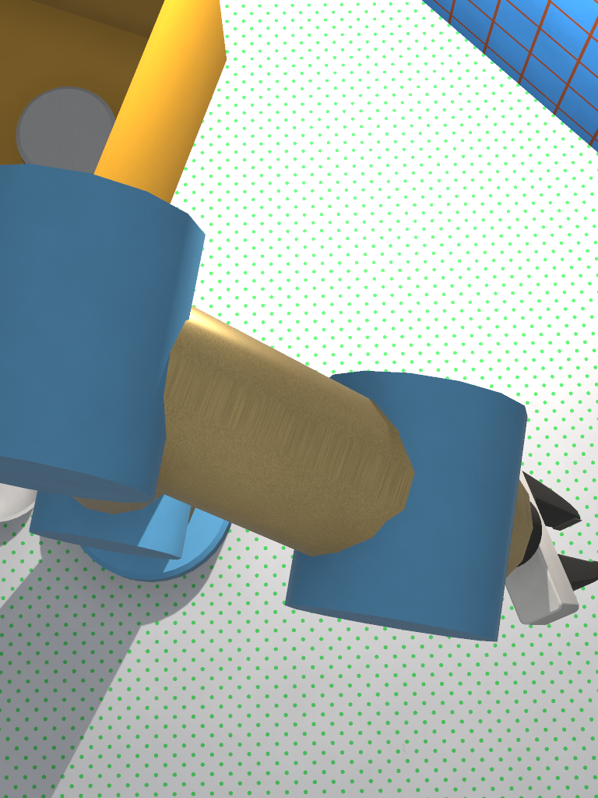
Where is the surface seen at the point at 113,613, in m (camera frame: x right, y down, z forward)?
(-0.148, 0.171, 0.991)

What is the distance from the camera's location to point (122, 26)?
3.568ft

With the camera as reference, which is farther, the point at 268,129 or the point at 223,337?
the point at 268,129

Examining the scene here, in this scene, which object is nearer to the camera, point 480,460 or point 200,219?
point 480,460

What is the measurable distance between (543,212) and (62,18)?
1.489ft

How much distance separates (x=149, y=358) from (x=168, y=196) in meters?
0.597

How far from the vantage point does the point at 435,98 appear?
1.083m

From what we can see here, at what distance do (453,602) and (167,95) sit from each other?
1.727ft

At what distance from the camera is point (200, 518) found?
3.188 ft

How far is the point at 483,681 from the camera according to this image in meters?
0.980

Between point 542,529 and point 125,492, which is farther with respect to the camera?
point 542,529

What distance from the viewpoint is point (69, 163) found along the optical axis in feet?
3.380

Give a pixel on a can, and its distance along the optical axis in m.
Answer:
(65, 129), 1.036 m

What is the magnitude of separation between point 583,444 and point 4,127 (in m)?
0.561

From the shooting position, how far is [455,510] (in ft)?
1.822

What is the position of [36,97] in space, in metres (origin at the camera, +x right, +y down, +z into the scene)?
(-0.220, -0.254, 1.046)

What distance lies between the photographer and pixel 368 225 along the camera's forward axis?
1059 millimetres

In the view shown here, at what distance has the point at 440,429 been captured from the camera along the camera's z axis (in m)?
0.560
